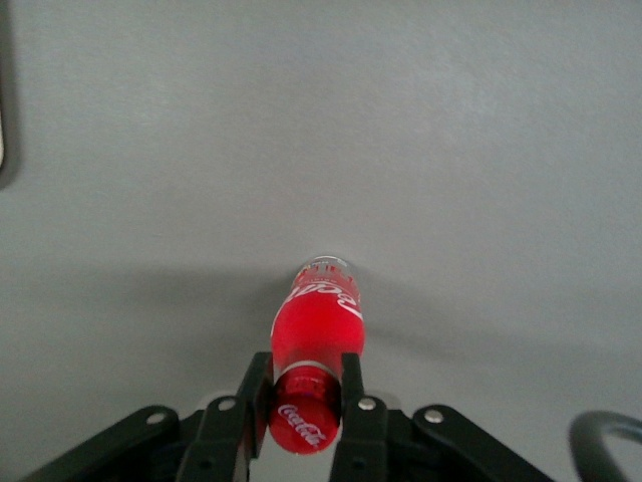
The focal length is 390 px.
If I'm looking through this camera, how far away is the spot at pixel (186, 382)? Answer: 33.7cm.
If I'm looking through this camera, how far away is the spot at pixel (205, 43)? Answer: 29.5cm.
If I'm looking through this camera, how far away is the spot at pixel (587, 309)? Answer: 31.4cm.
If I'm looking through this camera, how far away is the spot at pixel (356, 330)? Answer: 19.3cm.
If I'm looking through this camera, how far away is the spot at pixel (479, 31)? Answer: 28.6cm.
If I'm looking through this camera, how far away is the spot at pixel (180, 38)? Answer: 29.5cm.
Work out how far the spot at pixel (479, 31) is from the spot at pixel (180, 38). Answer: 22.8cm.
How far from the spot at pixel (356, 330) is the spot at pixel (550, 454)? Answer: 27.0cm.
